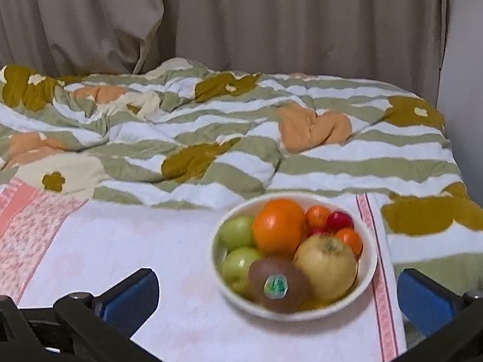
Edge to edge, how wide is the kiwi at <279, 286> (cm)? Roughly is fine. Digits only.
6
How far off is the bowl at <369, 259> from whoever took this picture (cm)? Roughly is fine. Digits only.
43
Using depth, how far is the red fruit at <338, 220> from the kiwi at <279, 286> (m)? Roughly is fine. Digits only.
0.14
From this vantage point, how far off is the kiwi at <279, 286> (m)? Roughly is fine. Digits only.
0.35
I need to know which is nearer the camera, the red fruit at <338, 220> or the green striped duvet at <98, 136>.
red fruit
